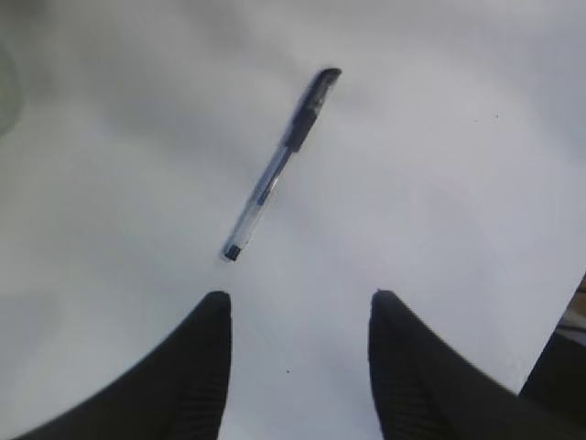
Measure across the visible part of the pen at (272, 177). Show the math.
True size ≈ 15.0 cm
Opposite edges: (229, 258), (331, 69)
Size in pixels = √((331 − 229)² + (258 − 69)²) = 215 px
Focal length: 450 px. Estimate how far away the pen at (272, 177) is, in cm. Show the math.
Distance from the camera = focal length × true size ÷ size in pixels = 450 × 15.0 ÷ 215 = 31.4 cm
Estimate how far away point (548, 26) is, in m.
0.384
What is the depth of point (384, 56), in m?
0.334
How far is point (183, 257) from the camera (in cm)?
27.6
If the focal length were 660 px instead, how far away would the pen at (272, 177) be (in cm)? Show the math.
Distance from the camera = focal length × true size ÷ size in pixels = 660 × 15.0 ÷ 215 = 46.0 cm
